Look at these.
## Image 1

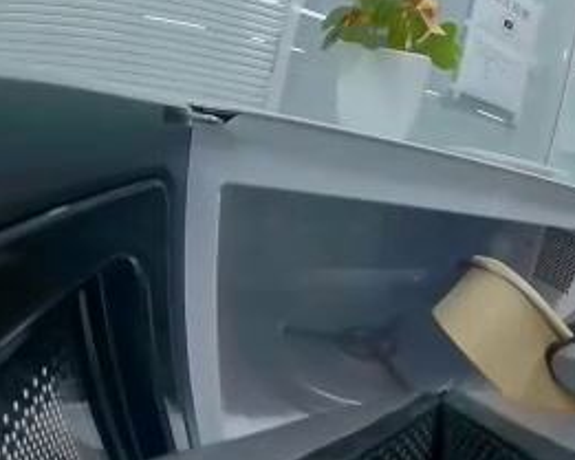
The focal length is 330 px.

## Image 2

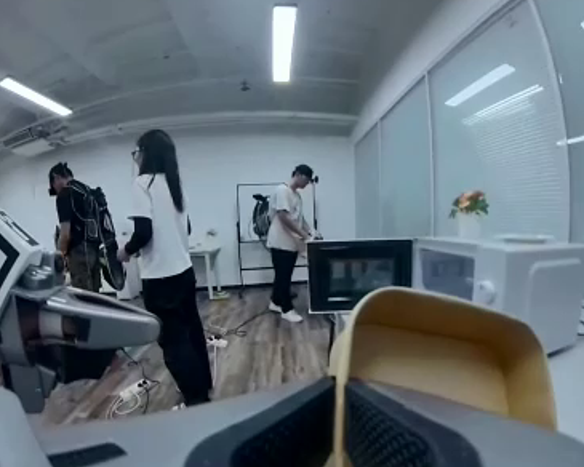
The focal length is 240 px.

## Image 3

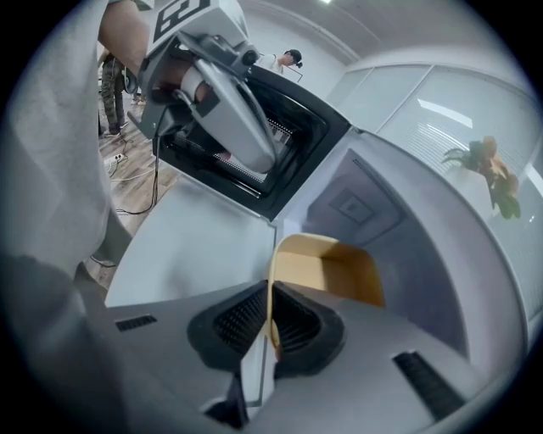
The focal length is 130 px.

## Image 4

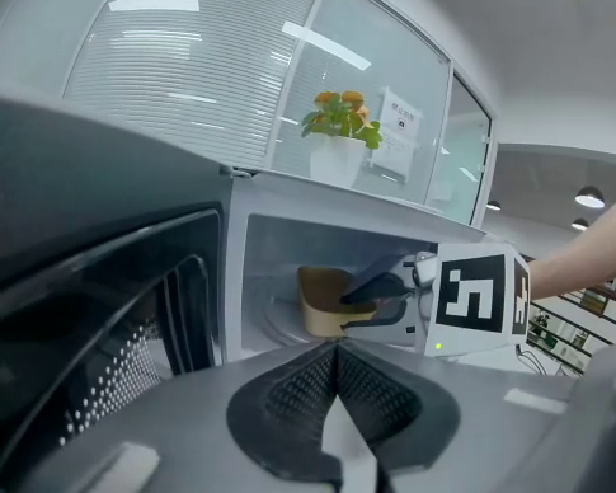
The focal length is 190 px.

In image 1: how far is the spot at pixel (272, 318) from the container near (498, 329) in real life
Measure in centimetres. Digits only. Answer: 28.5
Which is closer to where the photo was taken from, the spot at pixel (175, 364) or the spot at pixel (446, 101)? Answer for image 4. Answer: spot at pixel (175, 364)
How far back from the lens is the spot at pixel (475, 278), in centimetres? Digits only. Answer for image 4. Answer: 10.2
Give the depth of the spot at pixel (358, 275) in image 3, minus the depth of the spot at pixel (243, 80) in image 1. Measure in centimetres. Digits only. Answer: -68.7
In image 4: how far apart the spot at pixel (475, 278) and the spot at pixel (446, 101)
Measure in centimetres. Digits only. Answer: 171.0
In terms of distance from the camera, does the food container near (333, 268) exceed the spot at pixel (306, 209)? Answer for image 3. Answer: No
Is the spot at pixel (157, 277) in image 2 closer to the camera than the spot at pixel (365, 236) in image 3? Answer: No
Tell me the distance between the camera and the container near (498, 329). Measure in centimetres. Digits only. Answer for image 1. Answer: 13.1
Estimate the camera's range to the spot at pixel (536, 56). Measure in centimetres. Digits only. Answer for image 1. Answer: 92.6
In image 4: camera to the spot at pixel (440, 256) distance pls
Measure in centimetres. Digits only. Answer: 13.6
